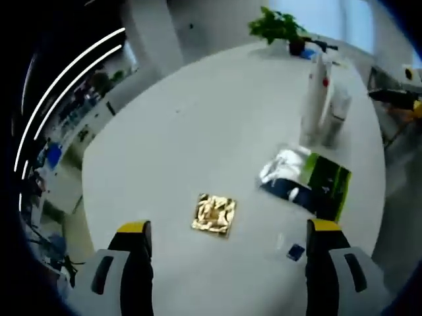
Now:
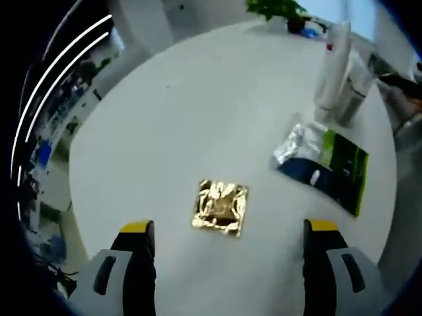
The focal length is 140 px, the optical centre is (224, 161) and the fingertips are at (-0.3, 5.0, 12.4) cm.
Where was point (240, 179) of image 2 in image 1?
[230, 194]
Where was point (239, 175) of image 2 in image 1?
[230, 190]
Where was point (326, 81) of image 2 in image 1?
[307, 109]
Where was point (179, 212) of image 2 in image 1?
[180, 217]
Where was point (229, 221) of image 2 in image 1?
[220, 226]
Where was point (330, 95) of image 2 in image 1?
[311, 122]
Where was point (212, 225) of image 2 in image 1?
[207, 228]
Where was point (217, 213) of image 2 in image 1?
[211, 219]
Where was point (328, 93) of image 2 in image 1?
[309, 120]
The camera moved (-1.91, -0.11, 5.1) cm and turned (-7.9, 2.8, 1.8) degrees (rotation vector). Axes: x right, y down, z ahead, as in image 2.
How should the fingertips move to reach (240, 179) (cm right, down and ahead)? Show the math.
In image 1: (230, 194)
Lens distortion: small
Without the rotation = (230, 194) rotated by (7.9, -2.8, -1.8) degrees = (224, 174)
Disparity in x = 224 − 240 = -16 px
Pixels from centre = 224 − 224 = 0 px
Depth = (focal length × move right − pixels from centre × move ahead) ÷ disparity = (140 × (-1.91) − 0 × 5.1) ÷ (-16) = (-267.4 − 0) ÷ (-16) = -267.4 ÷ (-16) = 16.7 cm
Right of the camera = (x − centre x) × depth ÷ focal length = (240 − 224) × 16.7 ÷ 140 = 1.9 cm
Down from the camera = (y − centre y) × depth ÷ focal length = (179 − 161) × 16.7 ÷ 140 = 2.1 cm
Offset = (right, down, depth) − fingertips = (1.9, 2.1, 16.7) − (-0.3, 5.0, 12.4) = (2.2, -2.9, 4.3) cm
Is that point where the fingertips would close? no
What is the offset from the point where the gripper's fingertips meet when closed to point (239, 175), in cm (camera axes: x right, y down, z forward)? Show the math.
In image 1: (230, 190)
Lens distortion: small
Without the rotation = (230, 190) rotated by (7.9, -2.8, -1.8) degrees = (224, 170)
Disparity in x = 224 − 239 = -15 px
Pixels from centre = 224 − 224 = 0 px
Depth = (focal length × move right − pixels from centre × move ahead) ÷ disparity = (140 × (-1.91) − 0 × 5.1) ÷ (-15) = (-267.4 − 0) ÷ (-15) = -267.4 ÷ (-15) = 17.8 cm
Right of the camera = (x − centre x) × depth ÷ focal length = (239 − 224) × 17.8 ÷ 140 = 1.9 cm
Down from the camera = (y − centre y) × depth ÷ focal length = (175 − 161) × 17.8 ÷ 140 = 1.8 cm
Offset = (right, down, depth) − fingertips = (1.9, 1.8, 17.8) − (-0.3, 5.0, 12.4) = (2.2, -3.2, 5.4) cm
Is that point where the fingertips would close? no
